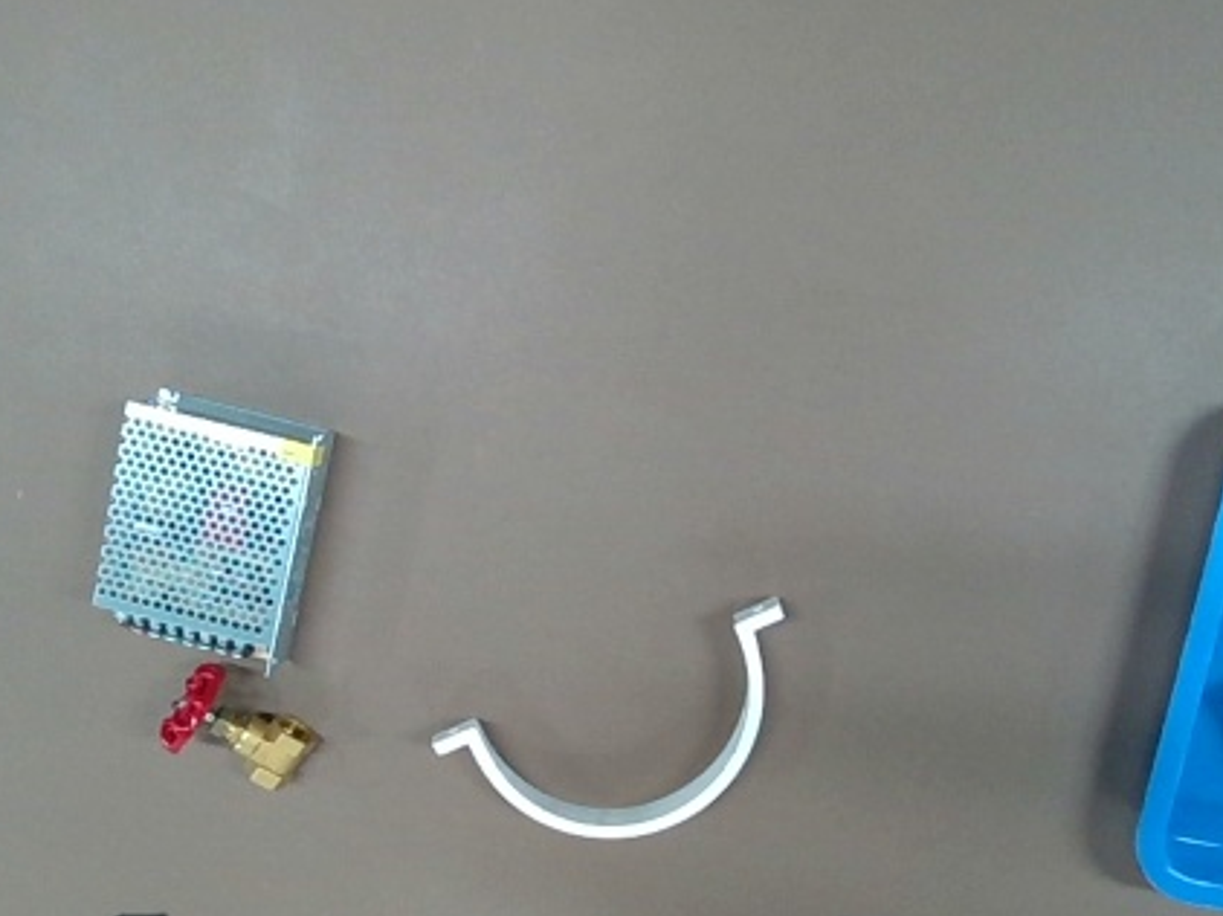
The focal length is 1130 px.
Before I do anything, I need to know how wide the perforated metal box is. In millimeters, please. -> Roughly 106 mm.
i need the depth for the white curved strip
In millimeters, please. -> The depth is 606 mm.
